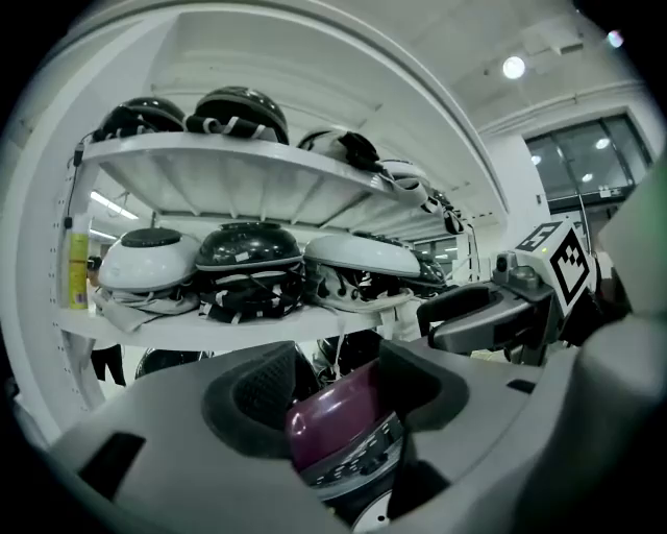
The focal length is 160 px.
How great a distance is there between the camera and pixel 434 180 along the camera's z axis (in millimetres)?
1954

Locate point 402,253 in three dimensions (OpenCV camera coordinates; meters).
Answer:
(0.198, -0.031, 0.442)

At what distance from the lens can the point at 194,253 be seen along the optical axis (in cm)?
32.8

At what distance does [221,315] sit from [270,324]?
0.104 meters

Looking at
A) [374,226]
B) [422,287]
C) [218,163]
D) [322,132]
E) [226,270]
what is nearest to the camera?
[226,270]

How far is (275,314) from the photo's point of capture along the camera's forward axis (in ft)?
1.086

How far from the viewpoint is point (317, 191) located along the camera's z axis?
53.7cm

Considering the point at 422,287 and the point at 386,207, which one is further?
the point at 386,207

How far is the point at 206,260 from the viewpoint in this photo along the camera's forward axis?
0.282m

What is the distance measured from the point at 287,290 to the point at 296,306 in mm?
58

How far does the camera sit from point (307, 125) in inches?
45.22

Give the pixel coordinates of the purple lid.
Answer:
[335, 417]

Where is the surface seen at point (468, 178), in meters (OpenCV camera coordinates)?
(1.632, -1.050, 1.447)

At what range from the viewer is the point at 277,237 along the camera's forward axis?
38.1 cm

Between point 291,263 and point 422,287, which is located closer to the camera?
point 291,263

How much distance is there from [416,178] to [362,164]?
25.3 cm

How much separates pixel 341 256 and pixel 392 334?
0.279 meters

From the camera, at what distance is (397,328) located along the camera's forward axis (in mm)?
465
